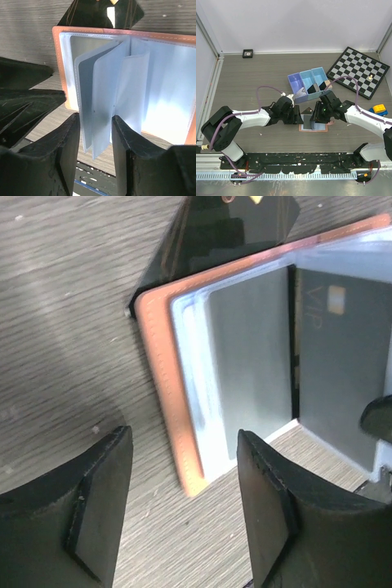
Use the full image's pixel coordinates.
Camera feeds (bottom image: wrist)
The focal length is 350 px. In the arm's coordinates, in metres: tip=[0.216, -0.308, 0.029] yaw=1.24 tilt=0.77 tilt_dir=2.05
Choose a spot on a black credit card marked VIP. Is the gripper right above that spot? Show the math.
Black credit card marked VIP: pixel (341, 351)
Spot straight below the gripper: (171, 428)
Gap right in the picture: about 0.064 m
Gap up in the picture: about 0.033 m
Picture right, in the arm's axes = (cos(yaw), sin(yaw)) = (cos(1.24), sin(1.24)) = (0.325, 0.946)
Picture up, in the arm's axes = (-sin(yaw), cos(yaw)) = (-0.946, 0.325)
Move = gap right * picture right + gap up * picture up = 0.064 * (0.325, 0.946) + 0.033 * (-0.946, 0.325) = (-0.010, 0.071) m
Target = tip + move = (0.216, -0.308) + (-0.010, 0.071) = (0.206, -0.237) m
Distance to move = sqrt((-0.010)^2 + 0.071^2) = 0.072 m
Lined up (within 0.02 m)? 0.072 >= 0.02, so no
